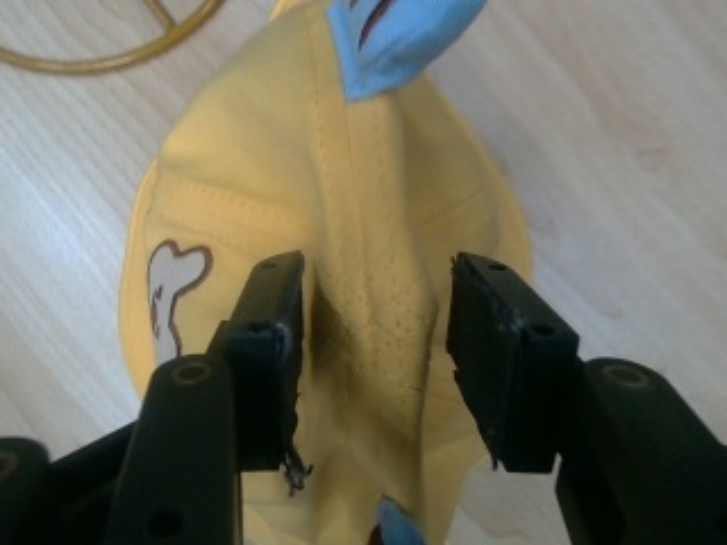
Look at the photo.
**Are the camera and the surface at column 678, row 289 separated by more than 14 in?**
Nope.

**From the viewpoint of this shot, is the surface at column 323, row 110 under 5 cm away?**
Nope.

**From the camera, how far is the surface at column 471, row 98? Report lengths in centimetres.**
About 22.7 cm.

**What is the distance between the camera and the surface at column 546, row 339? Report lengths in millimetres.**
About 74 mm.

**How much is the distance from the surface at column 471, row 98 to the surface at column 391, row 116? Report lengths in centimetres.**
About 15.4 cm.

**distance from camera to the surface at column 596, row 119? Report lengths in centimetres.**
About 23.3 cm.

